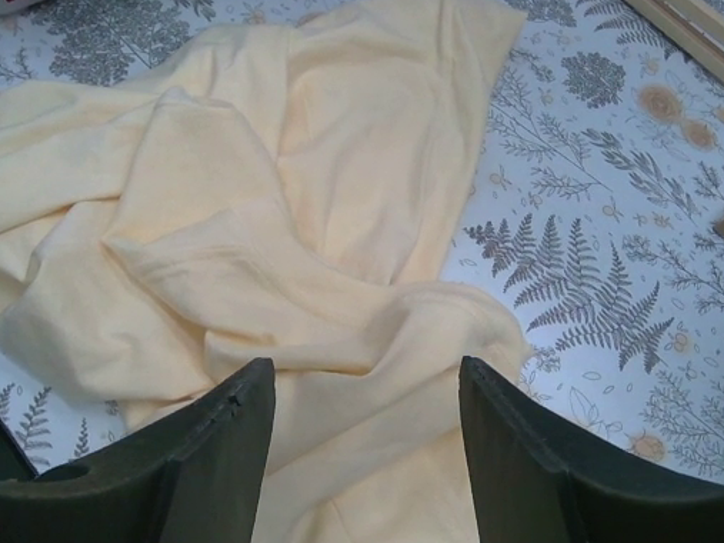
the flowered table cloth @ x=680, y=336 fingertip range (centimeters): 32
